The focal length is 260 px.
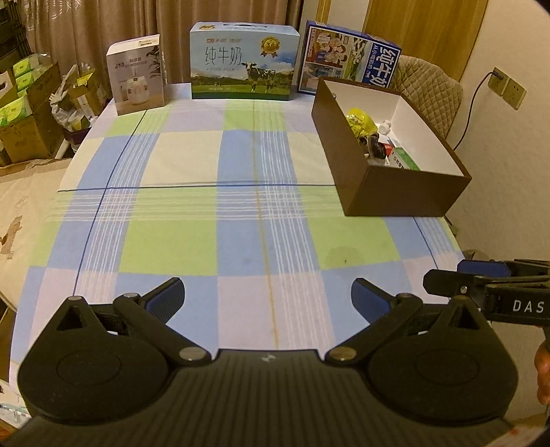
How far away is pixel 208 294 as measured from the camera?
0.321m

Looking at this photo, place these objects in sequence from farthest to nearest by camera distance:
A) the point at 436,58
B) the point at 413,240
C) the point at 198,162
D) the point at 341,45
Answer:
the point at 436,58
the point at 341,45
the point at 198,162
the point at 413,240

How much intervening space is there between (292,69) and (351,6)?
0.415 meters

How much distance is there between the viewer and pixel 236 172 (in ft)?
1.550

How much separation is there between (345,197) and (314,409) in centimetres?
41.2

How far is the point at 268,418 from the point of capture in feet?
0.130

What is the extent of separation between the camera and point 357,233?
0.412 m

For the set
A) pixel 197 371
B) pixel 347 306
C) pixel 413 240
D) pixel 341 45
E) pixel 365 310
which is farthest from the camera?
pixel 341 45

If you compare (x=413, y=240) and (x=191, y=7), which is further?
(x=191, y=7)

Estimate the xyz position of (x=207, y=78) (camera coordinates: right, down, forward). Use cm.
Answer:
(-16.1, -36.6, 58.9)

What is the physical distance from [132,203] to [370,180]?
0.391m

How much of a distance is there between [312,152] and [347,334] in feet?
1.233

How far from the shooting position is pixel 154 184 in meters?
0.432

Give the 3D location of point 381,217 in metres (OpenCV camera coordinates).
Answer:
(0.206, -0.002, 0.441)

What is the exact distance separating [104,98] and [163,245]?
1090 millimetres

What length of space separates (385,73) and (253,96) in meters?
0.401

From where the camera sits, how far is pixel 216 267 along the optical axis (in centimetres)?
34.8

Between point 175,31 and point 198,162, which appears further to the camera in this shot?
point 175,31

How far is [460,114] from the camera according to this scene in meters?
0.773

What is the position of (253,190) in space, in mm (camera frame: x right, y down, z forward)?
(-28, -49, 448)

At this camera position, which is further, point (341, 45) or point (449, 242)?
point (341, 45)

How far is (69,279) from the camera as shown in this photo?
29.5 cm

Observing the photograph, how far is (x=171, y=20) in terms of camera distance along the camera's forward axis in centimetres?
107.2
